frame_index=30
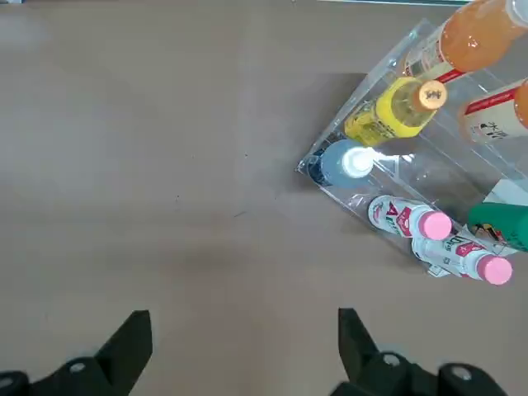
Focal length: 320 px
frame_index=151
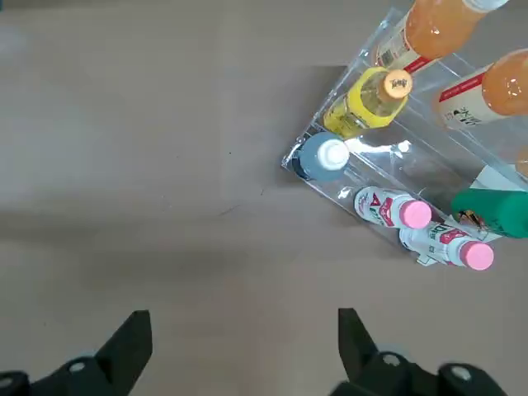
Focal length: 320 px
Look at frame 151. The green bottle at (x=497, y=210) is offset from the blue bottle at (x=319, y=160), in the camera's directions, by 24.9 cm right, 6.6 cm down and 2.3 cm forward.
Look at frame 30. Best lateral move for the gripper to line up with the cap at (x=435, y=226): right.
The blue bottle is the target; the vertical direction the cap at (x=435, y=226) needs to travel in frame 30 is up.
